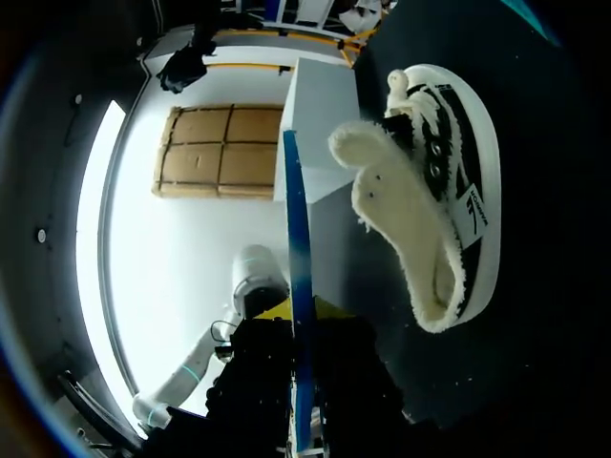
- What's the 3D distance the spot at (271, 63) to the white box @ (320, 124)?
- 77.5 inches
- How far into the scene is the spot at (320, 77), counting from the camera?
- 14.0 inches
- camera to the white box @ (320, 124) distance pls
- 13.8 inches
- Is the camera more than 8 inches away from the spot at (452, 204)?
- No
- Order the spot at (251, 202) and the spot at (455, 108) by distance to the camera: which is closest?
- The spot at (455, 108)
